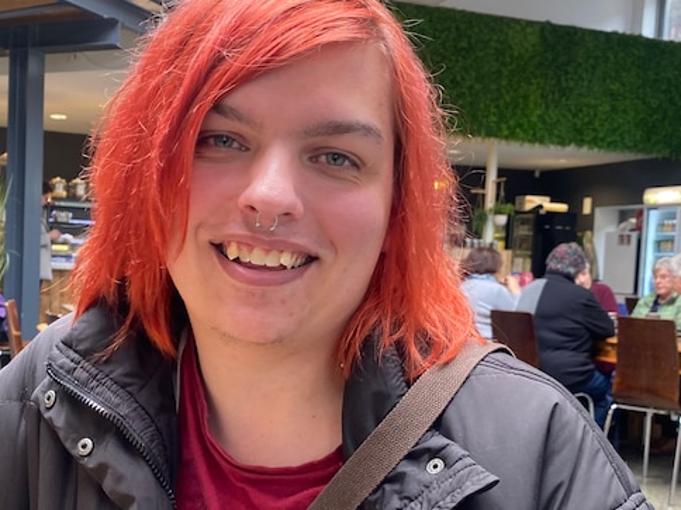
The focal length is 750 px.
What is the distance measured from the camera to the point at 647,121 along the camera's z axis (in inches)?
441

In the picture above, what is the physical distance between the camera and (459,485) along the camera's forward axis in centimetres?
73

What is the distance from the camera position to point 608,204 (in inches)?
502

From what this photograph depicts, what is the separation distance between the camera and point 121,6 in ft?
18.8

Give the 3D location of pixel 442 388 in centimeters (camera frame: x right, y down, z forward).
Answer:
(11, 14, 81)

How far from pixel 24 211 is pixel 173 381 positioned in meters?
5.81

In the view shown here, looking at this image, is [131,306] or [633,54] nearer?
[131,306]

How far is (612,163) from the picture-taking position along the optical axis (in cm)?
1272

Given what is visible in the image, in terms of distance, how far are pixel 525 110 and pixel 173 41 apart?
10.0 meters

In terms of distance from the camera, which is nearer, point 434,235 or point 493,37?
point 434,235

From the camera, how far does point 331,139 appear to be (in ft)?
2.51

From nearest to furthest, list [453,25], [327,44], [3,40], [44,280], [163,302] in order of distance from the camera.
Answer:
[327,44], [163,302], [3,40], [44,280], [453,25]

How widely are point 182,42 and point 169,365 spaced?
0.39 meters

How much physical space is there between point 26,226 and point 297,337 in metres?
5.96

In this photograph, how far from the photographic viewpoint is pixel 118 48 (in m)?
6.02

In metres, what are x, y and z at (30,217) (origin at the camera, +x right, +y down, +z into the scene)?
(-2.65, -0.33, 6.18)

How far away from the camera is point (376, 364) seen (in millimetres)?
845

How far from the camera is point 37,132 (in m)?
6.17

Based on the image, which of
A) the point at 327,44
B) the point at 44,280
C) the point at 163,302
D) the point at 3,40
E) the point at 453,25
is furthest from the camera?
the point at 453,25

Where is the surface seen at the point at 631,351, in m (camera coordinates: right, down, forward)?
(1.62, 0.55, 4.40)

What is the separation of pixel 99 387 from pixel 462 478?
0.41 m

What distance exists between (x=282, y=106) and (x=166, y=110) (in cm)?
12
